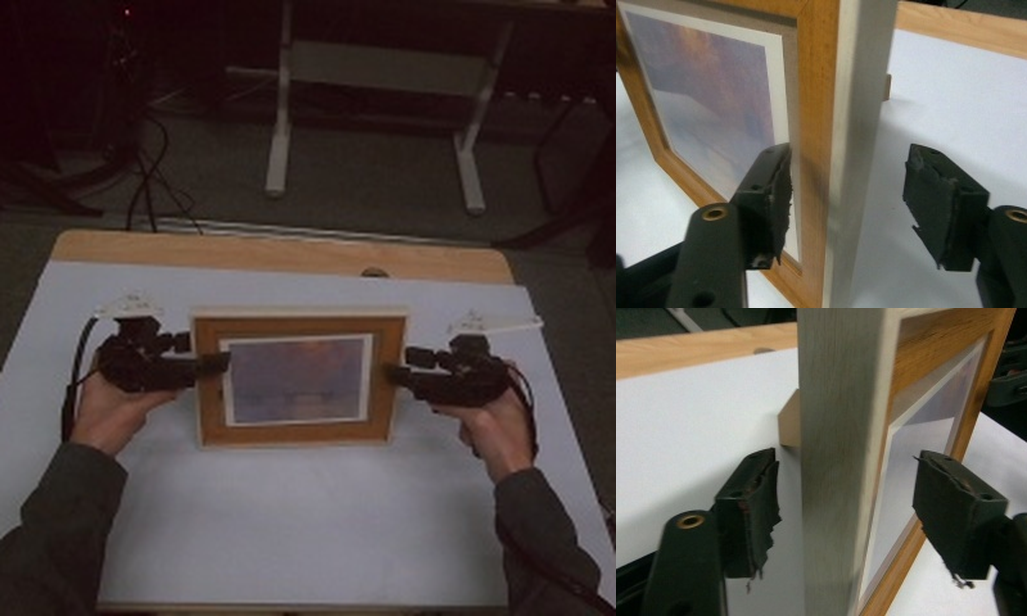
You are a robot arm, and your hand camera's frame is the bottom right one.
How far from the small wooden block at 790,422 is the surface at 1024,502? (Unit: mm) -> 323mm
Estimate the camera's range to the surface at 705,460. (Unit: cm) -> 24.4cm
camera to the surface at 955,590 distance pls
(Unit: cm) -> 24.0cm
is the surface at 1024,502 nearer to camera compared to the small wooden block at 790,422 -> no
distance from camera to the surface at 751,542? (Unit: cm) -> 7.3cm
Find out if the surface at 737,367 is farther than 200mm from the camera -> yes
